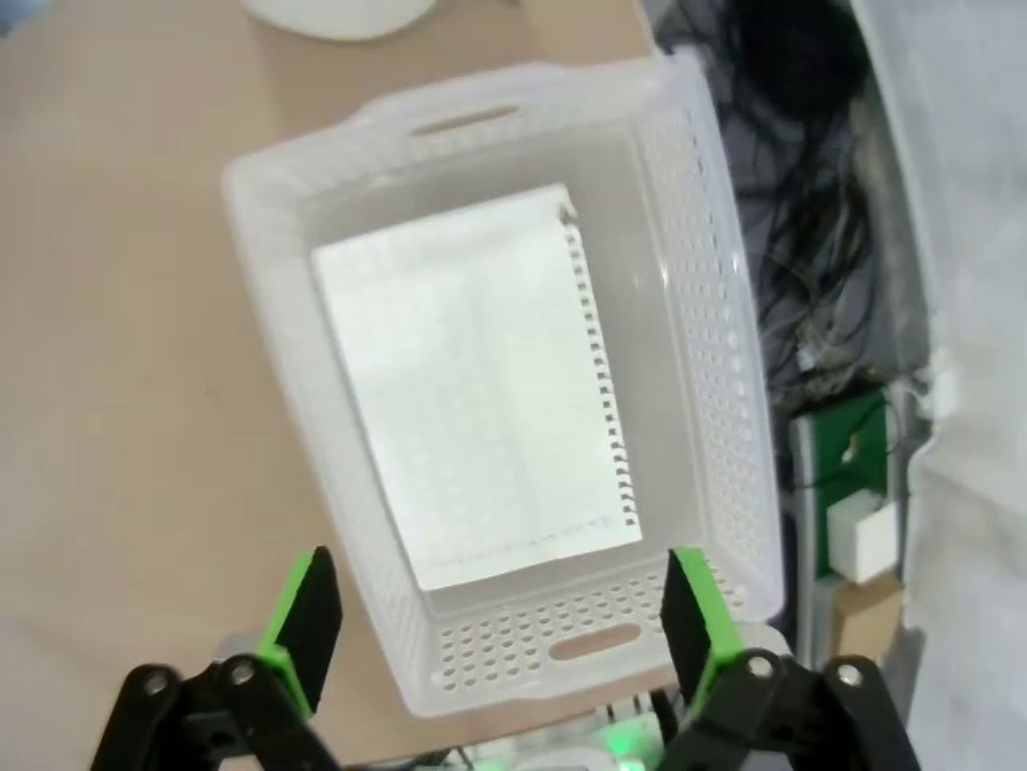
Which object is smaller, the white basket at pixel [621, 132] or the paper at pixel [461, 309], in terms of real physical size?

the paper

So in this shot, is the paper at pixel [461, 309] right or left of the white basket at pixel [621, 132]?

left

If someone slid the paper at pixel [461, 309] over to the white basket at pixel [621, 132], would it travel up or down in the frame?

up

